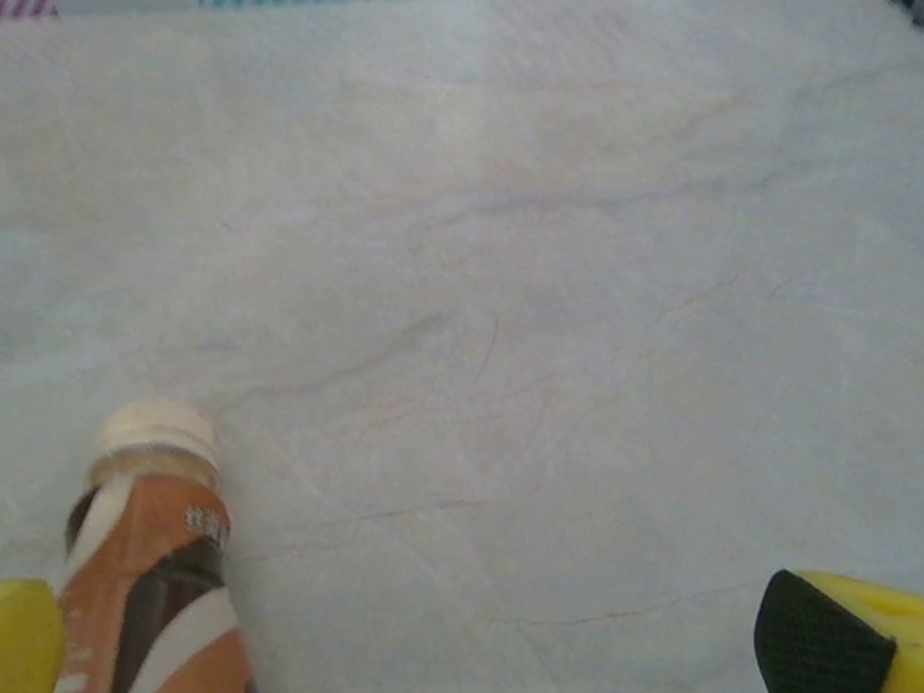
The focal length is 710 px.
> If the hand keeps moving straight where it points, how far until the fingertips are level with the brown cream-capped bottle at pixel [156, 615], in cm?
2.8
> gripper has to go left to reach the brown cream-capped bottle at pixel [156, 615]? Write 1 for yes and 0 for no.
1
